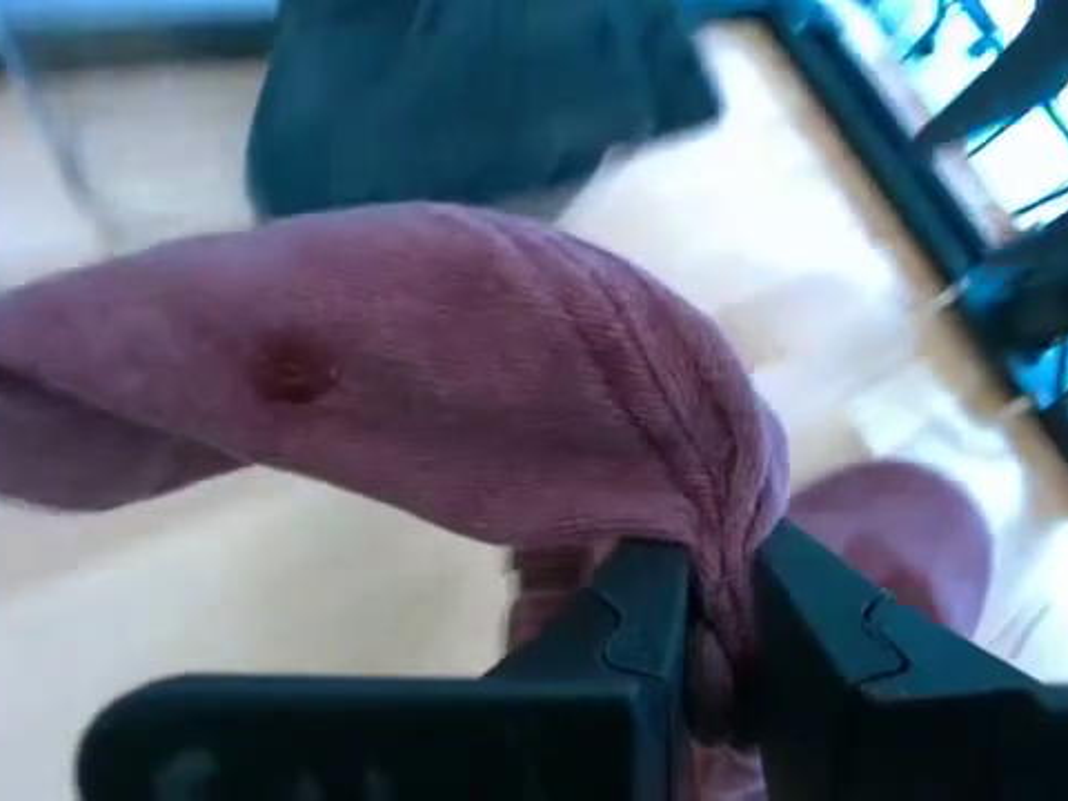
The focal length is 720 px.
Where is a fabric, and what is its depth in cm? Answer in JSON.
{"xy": [466, 101], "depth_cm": 31.7}
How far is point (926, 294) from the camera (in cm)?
60.5
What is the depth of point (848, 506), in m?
0.425
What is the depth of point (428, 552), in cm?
34.2
